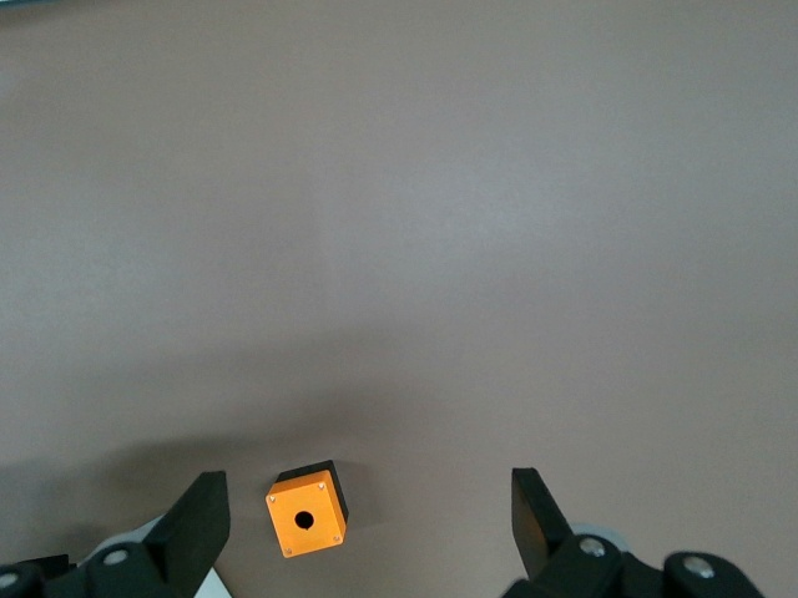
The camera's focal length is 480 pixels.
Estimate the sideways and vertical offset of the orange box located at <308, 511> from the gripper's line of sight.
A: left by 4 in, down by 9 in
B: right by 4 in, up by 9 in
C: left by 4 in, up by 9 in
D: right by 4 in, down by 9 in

A

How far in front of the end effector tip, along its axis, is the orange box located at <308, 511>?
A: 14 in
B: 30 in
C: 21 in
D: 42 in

A

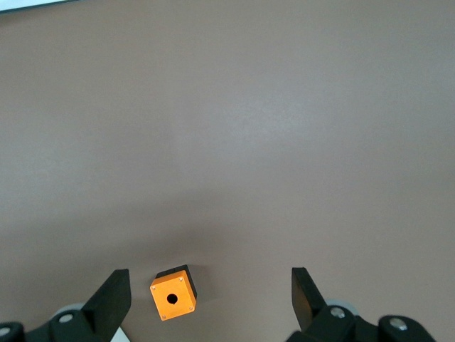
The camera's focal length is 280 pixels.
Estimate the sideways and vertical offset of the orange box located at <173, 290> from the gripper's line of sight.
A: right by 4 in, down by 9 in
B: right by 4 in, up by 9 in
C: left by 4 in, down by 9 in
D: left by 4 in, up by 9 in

C

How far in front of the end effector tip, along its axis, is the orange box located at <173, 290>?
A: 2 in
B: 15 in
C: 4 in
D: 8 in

B

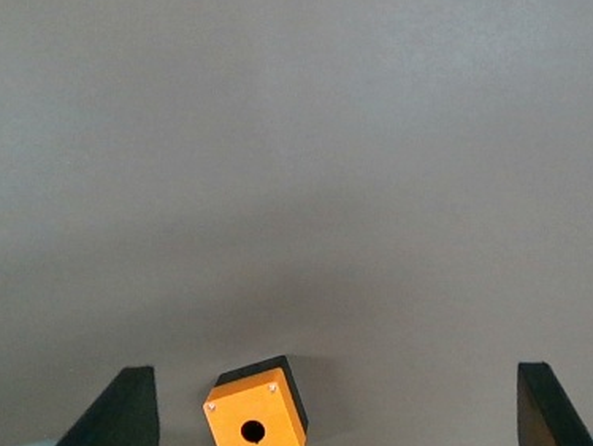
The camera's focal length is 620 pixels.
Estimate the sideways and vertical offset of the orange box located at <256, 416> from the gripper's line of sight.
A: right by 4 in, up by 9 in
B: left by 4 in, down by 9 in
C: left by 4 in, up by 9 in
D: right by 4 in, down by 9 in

B

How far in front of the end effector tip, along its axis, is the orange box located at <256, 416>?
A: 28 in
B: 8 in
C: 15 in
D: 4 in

C

